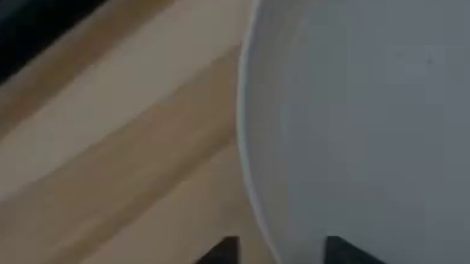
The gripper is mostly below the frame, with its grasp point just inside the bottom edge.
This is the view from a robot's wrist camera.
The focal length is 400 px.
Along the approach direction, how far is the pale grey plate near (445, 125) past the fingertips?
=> around 15 mm
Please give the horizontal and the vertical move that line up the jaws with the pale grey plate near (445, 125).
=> right: 45 mm and up: 34 mm
